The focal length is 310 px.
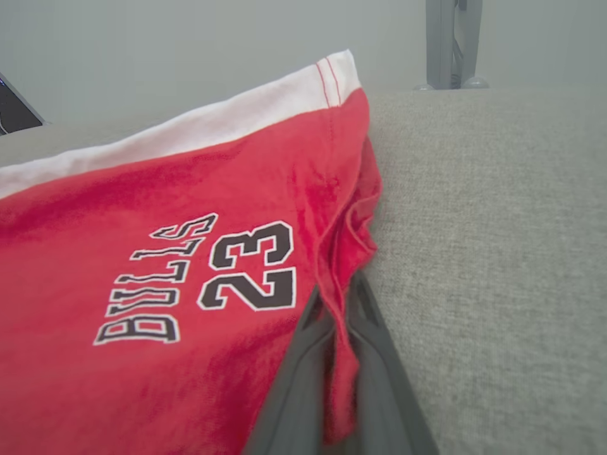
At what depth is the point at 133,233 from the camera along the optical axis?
0.138 metres

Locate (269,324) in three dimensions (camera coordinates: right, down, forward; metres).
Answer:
(-0.010, 0.028, 0.090)

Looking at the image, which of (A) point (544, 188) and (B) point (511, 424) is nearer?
(B) point (511, 424)

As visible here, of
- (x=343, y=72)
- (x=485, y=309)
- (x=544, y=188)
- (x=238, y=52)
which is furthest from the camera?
(x=238, y=52)

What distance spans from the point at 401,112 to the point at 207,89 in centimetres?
53.4

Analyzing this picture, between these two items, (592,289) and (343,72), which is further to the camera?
(343,72)

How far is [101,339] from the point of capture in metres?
0.098

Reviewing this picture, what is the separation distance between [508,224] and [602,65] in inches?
17.41

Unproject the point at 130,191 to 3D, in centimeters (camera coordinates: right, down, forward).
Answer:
(-7.7, -1.6, 15.0)

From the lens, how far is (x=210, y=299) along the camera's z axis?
102mm

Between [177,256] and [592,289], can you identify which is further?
[177,256]

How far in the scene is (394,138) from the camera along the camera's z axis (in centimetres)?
16.4

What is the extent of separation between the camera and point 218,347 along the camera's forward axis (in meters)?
0.087

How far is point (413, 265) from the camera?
4.04 inches

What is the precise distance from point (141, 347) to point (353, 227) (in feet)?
0.247

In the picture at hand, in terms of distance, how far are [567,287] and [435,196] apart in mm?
57

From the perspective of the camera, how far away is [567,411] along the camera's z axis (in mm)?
62

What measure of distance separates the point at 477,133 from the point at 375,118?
0.194 ft

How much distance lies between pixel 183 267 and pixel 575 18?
500mm

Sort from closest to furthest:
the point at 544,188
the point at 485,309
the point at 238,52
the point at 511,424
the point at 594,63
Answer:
the point at 511,424
the point at 485,309
the point at 544,188
the point at 594,63
the point at 238,52

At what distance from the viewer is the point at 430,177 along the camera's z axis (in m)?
0.133

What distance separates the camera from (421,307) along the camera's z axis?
9.1cm

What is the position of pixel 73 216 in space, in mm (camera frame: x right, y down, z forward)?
(-103, -5, 151)
